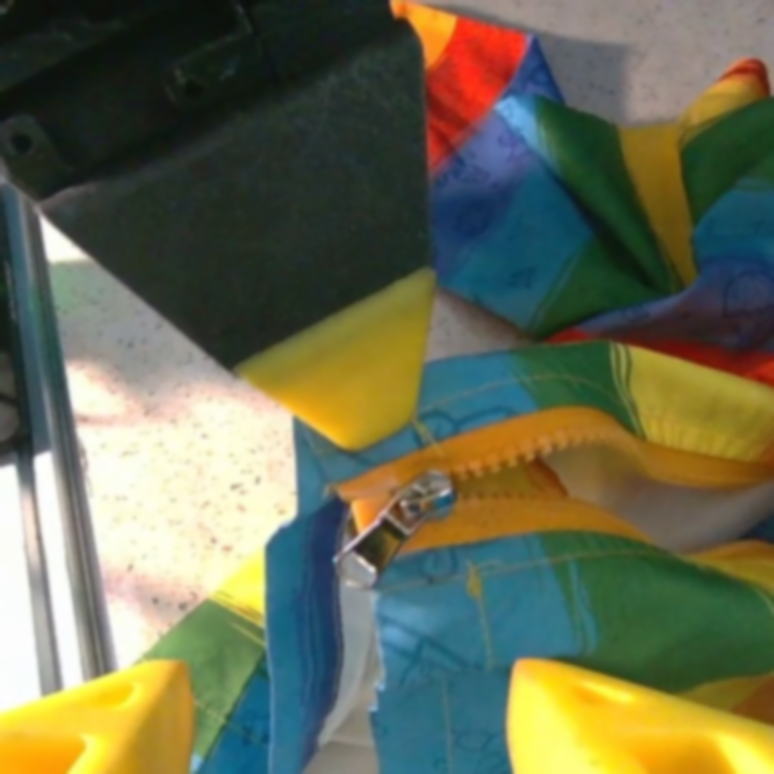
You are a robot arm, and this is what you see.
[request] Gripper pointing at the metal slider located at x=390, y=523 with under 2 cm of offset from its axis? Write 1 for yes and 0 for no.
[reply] 1
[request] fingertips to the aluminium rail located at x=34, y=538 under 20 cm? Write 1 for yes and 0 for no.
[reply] 0
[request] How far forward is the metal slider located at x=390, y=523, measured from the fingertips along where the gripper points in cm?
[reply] 4.9
